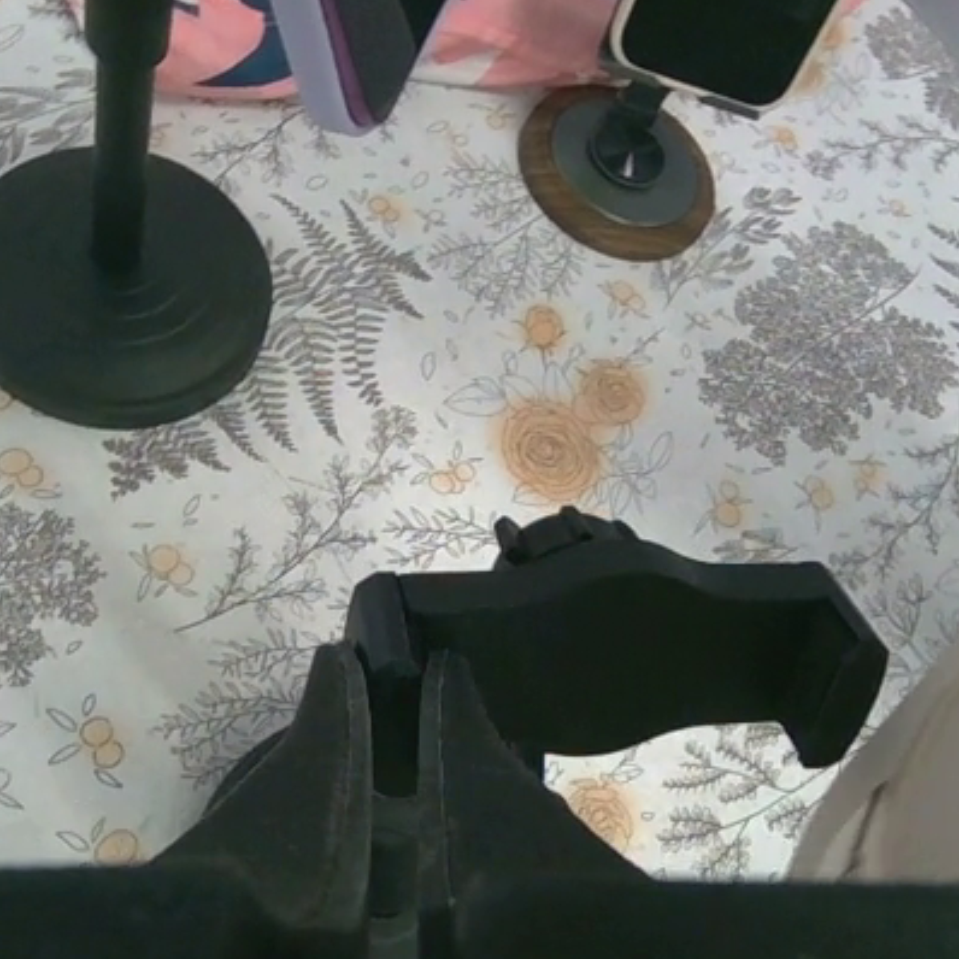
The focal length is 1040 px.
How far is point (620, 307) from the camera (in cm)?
44.1
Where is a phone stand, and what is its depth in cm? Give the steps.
Pixel: (610, 157)
Endpoints: (565, 90), (668, 256)
Apparent size = √((668 − 565)² + (256 − 90)²) = 195 px
Actual size ≈ 9.1 cm
Distance = focal length × actual size ÷ apparent size = 1040 × 9.1 ÷ 195 = 48.5 cm
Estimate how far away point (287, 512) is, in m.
0.366
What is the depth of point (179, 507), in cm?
35.6
